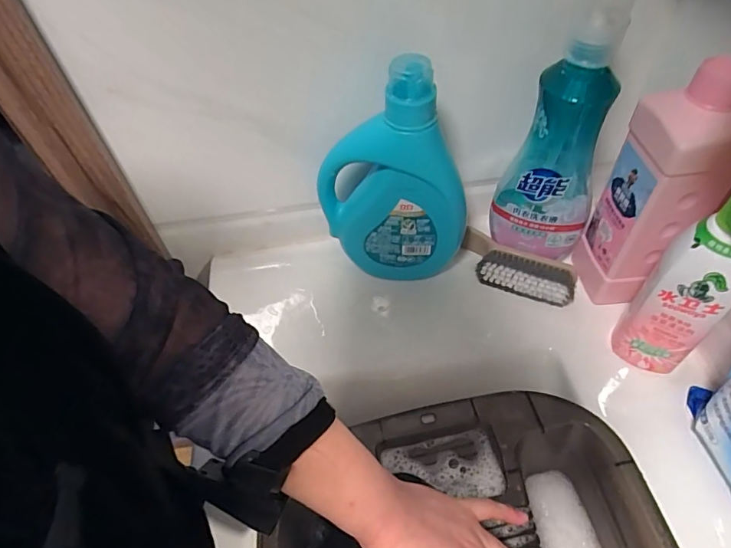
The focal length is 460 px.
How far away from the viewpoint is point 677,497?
0.382 m

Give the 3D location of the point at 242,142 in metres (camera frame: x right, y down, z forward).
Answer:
(-0.127, -0.134, 0.501)

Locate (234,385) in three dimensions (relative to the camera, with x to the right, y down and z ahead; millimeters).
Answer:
(-84, 72, 296)

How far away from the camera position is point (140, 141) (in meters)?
0.491

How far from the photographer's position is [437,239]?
48.9 centimetres

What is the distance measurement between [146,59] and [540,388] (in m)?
0.468

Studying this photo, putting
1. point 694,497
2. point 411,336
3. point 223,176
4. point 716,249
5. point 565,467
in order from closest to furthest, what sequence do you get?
1. point 716,249
2. point 694,497
3. point 565,467
4. point 223,176
5. point 411,336

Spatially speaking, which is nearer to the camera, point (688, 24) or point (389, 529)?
point (389, 529)

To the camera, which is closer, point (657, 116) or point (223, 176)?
point (657, 116)

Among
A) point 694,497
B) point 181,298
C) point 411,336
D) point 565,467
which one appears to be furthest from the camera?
point 411,336

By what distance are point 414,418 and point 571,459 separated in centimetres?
16.1

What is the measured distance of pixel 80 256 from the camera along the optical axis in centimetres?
24.3

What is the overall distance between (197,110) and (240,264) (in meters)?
0.197

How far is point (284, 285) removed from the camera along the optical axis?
0.620 meters

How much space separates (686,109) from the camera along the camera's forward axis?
1.180ft

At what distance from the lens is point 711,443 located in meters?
0.372

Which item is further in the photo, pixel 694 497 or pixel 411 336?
pixel 411 336

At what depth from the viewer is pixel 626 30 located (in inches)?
14.82

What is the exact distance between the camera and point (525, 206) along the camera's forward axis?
0.483 metres

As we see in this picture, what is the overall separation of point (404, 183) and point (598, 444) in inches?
11.75

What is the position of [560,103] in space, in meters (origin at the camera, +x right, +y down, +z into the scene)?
(0.167, -0.145, 0.402)

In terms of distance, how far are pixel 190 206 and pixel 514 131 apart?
0.527 meters

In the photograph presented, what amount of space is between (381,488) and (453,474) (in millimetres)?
107
